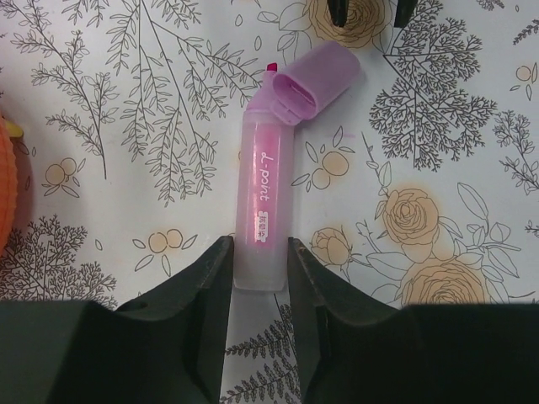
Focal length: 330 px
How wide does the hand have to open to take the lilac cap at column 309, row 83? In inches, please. 0.9 inches.
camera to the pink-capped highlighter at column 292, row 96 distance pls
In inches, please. 5.5 inches.
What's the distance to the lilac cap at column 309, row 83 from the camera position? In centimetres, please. 13.4 centimetres.
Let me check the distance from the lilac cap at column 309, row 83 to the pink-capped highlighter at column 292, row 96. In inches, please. 0.4 inches.
